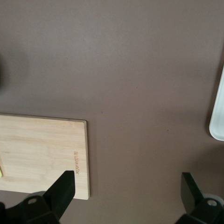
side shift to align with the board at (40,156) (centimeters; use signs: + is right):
-26
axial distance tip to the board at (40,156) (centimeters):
31
